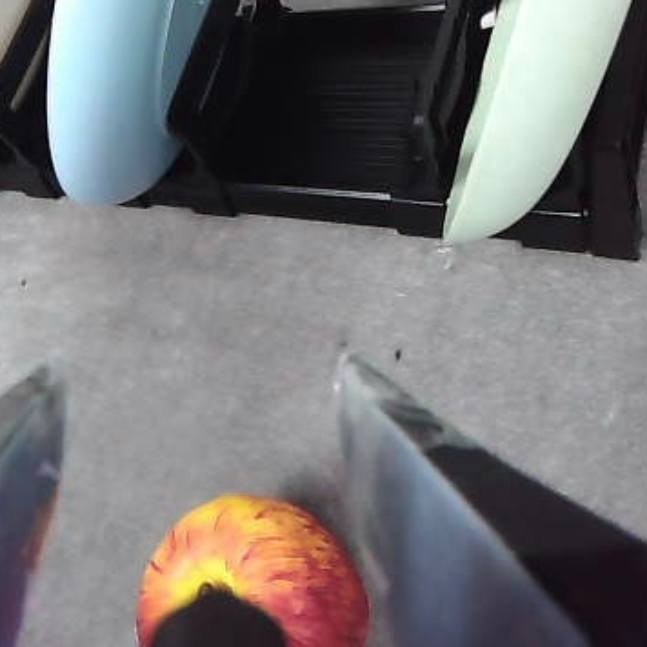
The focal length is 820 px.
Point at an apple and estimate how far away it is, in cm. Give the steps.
Pixel: (253, 547)
Opposite edges: (144, 573), (360, 581)
Size in the image = √((360 - 144)² + (581 - 573)²) = 216 px
Real size ≈ 7.2 cm
Distance = focal length × real size / size in the image = 820 × 7.2 / 216 = 27.3 cm
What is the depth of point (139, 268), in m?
0.416
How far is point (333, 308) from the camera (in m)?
0.355
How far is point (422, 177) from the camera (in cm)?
33.8
